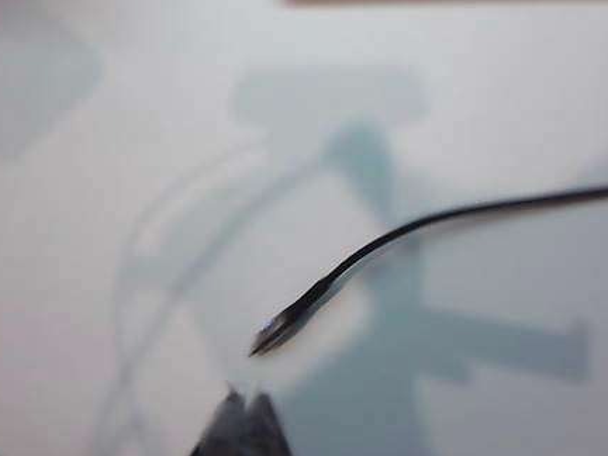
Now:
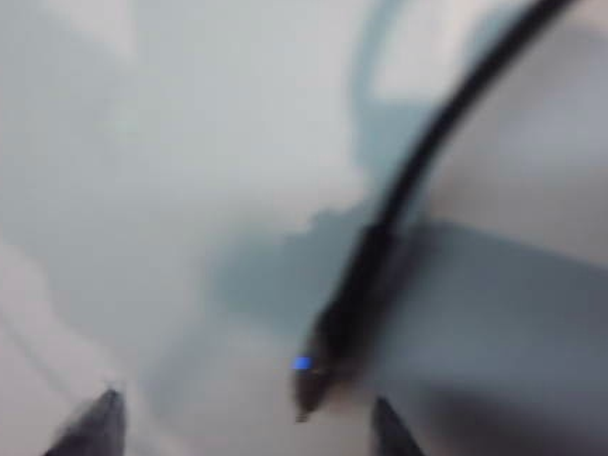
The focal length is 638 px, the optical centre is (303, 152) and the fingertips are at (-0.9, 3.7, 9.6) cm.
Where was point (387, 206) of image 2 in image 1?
[336, 269]
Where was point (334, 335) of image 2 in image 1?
[290, 315]
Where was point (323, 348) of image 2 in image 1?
[281, 320]
